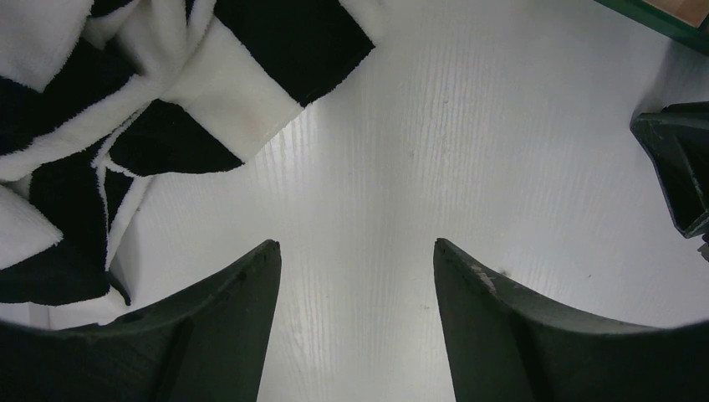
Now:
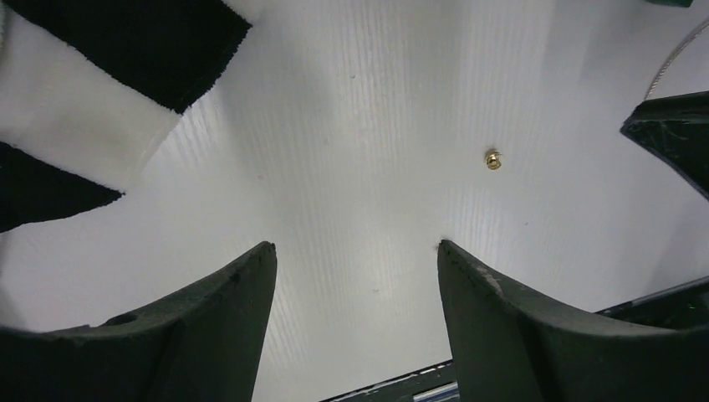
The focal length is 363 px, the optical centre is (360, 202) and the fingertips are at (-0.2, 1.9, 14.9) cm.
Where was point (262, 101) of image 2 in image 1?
[366, 109]
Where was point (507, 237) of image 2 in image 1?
[567, 285]
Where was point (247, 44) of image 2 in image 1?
[367, 63]
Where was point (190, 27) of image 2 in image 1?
[330, 41]
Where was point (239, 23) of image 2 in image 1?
[366, 43]
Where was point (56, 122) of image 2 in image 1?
[215, 98]
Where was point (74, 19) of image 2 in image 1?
[252, 26]
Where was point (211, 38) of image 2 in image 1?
[343, 52]
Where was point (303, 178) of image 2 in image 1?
[384, 182]
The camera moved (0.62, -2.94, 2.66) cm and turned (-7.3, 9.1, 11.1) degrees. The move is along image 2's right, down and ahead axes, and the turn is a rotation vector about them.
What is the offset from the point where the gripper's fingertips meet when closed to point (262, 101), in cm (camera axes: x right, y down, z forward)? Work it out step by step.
Match in image 1: (366, 109)
Lens distortion: small
Corrected for the turn = (366, 109) rotated by (7.3, -9.1, -11.1) degrees = (283, 63)
Shift in y = 63 - 101 = -38 px
Pixels from centre = 63 - 202 = -139 px
Depth = (focal length × move down - pixels from centre × move ahead) / shift = (363 × (-2.94) - (-139) × 2.66) / (-38) = (-1067.22 - (-369.74)) / (-38) = -697.48 / (-38) = 18.4 cm
Right of the camera = (x - centre x) × depth / focal length = (262 - 360) × 18.4 / 363 = -5.0 cm
Down from the camera = (y - centre y) × depth / focal length = (101 - 202) × 18.4 / 363 = -5.1 cm
Offset = (right, down, depth) - fingertips = (-5.0, -5.1, 18.4) - (-0.2, 1.9, 14.9) = (-4.8, -7.0, 3.5) cm
If I closed now, would that point be between the fingertips? no
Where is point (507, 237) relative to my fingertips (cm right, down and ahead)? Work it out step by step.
Match in image 1: (567, 285)
Lens distortion: small
Corrected for the turn = (567, 285) rotated by (7.3, -9.1, -11.1) degrees = (501, 201)
Shift in y = 201 - 237 = -36 px
Pixels from centre = 201 - 202 = -1 px
Depth = (focal length × move down - pixels from centre × move ahead) / shift = (363 × (-2.94) - (-1) × 2.66) / (-36) = (-1067.22 - (-2.66)) / (-36) = -1064.56 / (-36) = 29.6 cm
Right of the camera = (x - centre x) × depth / focal length = (507 - 360) × 29.6 / 363 = 12.0 cm
Down from the camera = (y - centre y) × depth / focal length = (237 - 202) × 29.6 / 363 = 2.9 cm
Offset = (right, down, depth) - fingertips = (12.0, 2.9, 29.6) - (-0.2, 1.9, 14.9) = (12.2, 1.0, 14.7) cm
If I closed now, would that point be between the fingertips? no
